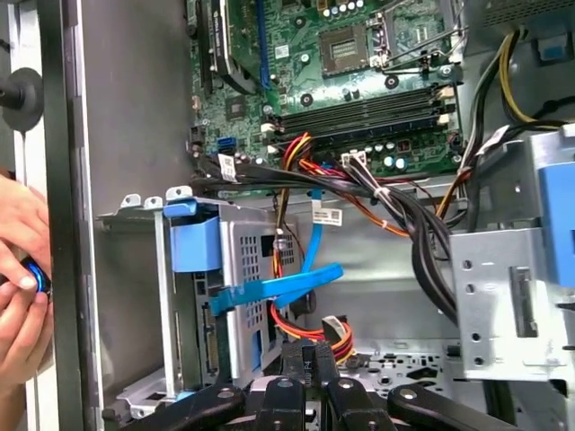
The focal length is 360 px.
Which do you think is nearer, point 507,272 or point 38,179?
point 507,272

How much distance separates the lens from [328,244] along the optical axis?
331 mm

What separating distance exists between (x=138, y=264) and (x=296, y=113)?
18.7 centimetres

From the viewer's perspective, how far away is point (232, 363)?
7.78 inches

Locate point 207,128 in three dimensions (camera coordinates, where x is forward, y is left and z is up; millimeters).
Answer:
(356, 78, 90)

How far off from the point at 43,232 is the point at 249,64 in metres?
0.312

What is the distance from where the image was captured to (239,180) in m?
0.268

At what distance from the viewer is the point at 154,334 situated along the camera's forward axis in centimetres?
27.8

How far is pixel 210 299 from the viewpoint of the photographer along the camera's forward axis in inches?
7.84

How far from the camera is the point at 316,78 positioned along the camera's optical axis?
32.1 cm

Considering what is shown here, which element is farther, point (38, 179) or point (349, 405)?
point (38, 179)

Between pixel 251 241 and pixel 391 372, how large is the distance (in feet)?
0.476

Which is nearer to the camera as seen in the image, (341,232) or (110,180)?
(110,180)

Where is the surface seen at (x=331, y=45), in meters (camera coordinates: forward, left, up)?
(0.315, -0.041, 0.155)

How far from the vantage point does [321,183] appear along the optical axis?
0.832ft

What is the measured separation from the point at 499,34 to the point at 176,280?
0.944 ft

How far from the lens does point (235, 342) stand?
0.199m

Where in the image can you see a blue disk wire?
(314, 235)
